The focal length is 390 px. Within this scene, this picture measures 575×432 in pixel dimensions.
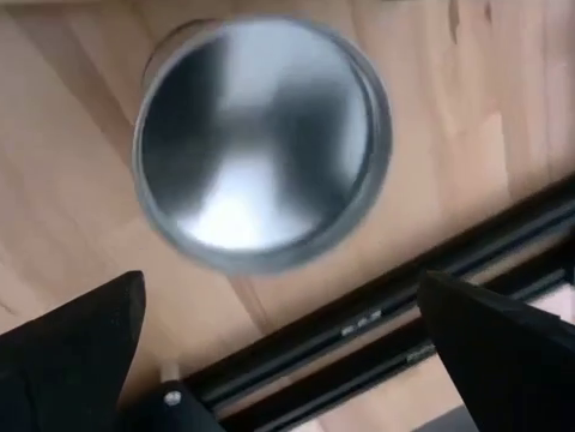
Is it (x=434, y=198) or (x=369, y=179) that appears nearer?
(x=369, y=179)

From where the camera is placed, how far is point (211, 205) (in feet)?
0.334

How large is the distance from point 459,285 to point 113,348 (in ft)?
0.273

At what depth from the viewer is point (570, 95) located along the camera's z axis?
0.812 feet

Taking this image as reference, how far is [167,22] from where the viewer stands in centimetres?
16.1

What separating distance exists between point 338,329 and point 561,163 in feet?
0.593

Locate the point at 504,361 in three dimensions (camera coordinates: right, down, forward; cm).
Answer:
(4.3, 2.9, 8.1)

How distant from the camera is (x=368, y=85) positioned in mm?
103

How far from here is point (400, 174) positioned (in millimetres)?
232

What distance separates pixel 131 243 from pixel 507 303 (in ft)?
0.559

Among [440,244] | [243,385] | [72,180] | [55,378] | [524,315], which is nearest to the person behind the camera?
[55,378]

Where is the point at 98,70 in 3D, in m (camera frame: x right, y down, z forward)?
(-0.081, -0.063, 0.160)

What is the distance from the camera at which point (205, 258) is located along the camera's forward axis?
10.8 centimetres

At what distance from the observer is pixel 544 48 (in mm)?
227

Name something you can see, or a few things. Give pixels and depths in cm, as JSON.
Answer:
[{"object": "black frame rail", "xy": [410, 324], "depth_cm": 28.4}]

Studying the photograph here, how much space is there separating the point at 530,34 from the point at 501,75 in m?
0.023

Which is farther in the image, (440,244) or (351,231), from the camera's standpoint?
(440,244)

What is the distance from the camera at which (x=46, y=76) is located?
15.5 cm
